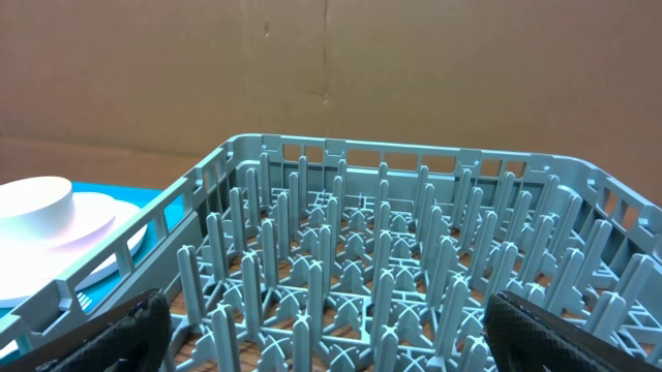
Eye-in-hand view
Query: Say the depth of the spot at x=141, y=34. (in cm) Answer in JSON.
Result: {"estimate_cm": 59.3}
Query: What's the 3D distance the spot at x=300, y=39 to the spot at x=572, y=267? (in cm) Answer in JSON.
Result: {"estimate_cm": 47.5}
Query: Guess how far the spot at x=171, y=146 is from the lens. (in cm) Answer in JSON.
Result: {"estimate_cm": 67.5}
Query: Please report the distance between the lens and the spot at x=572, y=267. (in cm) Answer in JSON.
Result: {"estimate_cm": 27.1}
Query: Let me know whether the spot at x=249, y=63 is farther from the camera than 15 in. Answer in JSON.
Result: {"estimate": true}
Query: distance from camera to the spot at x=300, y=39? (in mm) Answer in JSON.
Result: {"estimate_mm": 544}
